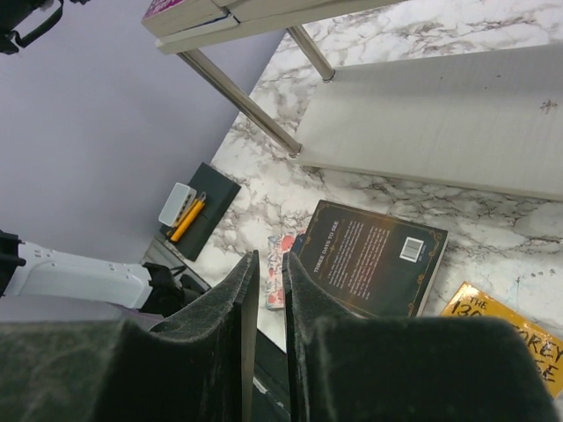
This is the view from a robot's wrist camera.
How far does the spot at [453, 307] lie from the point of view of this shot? Roughly 41.4 centimetres
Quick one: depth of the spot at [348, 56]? Roughly 73.2 centimetres
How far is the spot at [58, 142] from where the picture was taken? Roughly 69.3 centimetres
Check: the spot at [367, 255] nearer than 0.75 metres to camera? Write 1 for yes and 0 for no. 1
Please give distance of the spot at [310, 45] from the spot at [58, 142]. Roughly 53.5 centimetres
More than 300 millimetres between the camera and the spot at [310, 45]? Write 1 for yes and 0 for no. 1
